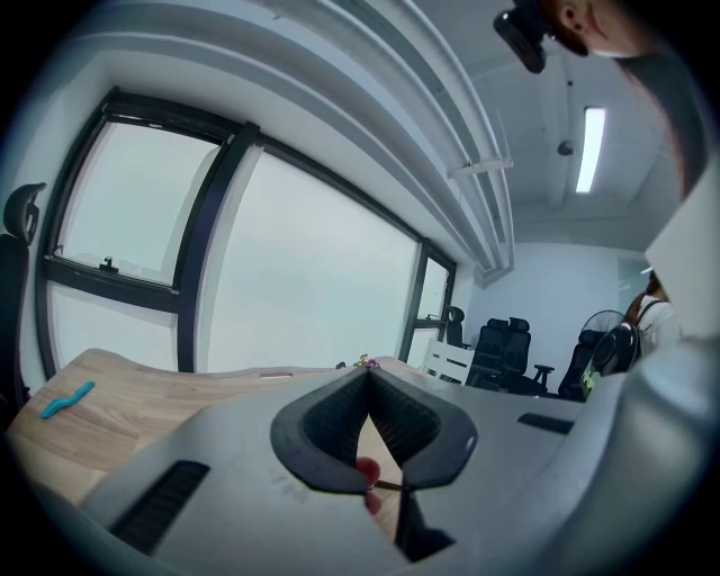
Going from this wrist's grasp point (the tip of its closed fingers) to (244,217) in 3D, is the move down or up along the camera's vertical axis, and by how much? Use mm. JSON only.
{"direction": "up", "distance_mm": 400}

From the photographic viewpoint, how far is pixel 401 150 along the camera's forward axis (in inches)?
35.35

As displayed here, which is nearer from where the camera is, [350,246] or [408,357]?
[350,246]

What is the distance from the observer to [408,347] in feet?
5.22

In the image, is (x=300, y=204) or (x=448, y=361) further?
(x=448, y=361)

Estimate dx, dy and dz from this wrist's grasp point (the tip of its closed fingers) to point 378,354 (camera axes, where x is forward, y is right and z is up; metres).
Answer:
(1.357, 0.146, -0.575)

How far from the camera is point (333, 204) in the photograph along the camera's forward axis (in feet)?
3.44

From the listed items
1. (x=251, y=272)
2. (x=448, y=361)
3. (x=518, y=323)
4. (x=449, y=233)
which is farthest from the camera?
(x=518, y=323)

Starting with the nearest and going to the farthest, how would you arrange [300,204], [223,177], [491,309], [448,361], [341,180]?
[223,177]
[300,204]
[341,180]
[448,361]
[491,309]

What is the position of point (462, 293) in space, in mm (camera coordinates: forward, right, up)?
(2109, 1377, -101)

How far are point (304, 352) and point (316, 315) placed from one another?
0.835ft

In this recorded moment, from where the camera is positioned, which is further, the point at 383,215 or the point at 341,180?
the point at 383,215

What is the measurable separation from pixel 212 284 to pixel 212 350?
343 millimetres

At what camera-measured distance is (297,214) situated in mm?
909

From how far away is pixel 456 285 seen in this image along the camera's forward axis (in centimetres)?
219.9

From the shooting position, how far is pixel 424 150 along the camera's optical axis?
851 mm

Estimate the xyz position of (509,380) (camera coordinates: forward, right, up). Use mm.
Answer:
(1389, 1643, -1064)

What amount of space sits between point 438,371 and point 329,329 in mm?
878

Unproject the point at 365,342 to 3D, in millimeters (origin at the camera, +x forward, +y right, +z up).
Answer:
(1345, 29, -466)

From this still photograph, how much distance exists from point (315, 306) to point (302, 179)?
787 millimetres

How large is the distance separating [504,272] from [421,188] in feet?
8.21

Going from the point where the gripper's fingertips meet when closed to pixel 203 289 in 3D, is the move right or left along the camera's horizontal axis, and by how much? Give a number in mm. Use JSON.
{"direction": "left", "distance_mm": 752}

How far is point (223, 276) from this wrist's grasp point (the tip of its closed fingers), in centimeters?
91.0

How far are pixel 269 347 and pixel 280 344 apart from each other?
0.07 meters

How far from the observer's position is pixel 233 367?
74.5 cm

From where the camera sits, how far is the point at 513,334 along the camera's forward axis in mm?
1782

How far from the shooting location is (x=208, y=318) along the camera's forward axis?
2.168 feet
